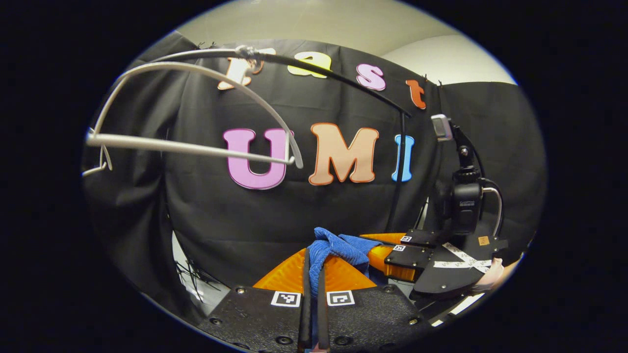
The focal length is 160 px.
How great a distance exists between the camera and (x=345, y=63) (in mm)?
624

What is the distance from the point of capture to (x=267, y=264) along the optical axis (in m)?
0.681

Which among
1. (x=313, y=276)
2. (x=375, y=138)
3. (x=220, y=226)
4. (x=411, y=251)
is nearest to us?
(x=313, y=276)

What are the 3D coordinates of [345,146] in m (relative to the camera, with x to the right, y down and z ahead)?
(0.135, -0.161, 0.676)

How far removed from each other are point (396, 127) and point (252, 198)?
834mm

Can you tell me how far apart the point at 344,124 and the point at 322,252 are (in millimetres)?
658

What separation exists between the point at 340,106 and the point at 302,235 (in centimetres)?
70.8

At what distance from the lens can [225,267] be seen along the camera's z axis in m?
0.627

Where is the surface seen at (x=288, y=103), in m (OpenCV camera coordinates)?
(-0.114, -0.365, 0.595)

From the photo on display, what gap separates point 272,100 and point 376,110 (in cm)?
51.4

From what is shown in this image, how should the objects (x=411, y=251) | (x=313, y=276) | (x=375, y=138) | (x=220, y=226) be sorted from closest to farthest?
1. (x=313, y=276)
2. (x=411, y=251)
3. (x=220, y=226)
4. (x=375, y=138)

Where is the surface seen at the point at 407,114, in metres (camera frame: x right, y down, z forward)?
(0.286, -0.225, 0.389)

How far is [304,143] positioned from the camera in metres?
0.644

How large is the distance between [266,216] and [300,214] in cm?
15.4

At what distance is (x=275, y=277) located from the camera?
8.5 centimetres

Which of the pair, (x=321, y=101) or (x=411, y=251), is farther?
(x=321, y=101)

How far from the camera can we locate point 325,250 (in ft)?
0.405

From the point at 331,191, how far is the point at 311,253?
1.910 feet

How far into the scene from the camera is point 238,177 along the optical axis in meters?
0.606

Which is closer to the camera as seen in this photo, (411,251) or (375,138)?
(411,251)

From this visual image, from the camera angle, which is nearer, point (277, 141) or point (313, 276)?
point (313, 276)

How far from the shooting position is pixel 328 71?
21.0 cm

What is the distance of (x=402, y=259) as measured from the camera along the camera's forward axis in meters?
0.123
